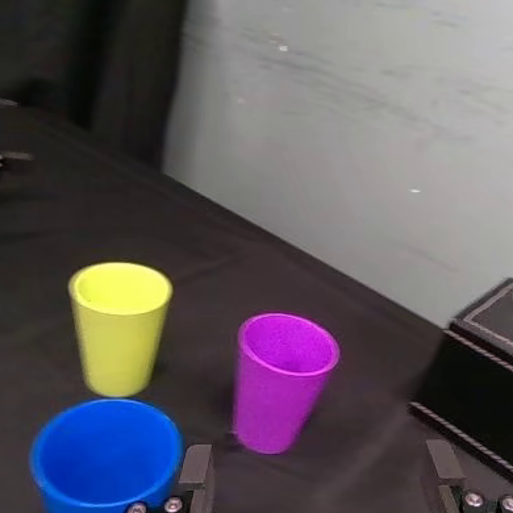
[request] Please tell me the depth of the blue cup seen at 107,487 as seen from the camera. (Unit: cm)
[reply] Approximately 29.0 cm.
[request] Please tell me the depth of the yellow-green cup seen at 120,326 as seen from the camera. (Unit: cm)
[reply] Approximately 33.1 cm.
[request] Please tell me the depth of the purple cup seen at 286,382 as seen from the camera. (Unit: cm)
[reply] Approximately 31.3 cm.
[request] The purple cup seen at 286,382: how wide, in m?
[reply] Probably around 0.057 m.
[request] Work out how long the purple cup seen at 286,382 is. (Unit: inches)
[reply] I'd say 3.8 in.
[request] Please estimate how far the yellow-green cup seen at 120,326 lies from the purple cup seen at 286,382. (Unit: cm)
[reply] ~11.2 cm
